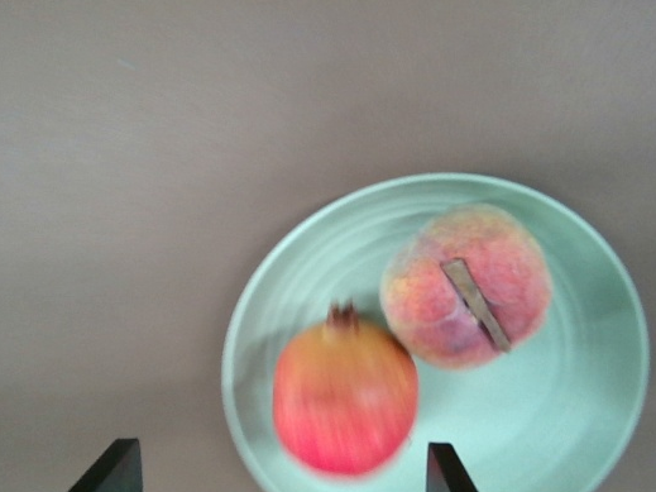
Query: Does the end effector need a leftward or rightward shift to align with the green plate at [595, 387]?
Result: right
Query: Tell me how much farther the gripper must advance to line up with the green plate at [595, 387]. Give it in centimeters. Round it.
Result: 11 cm
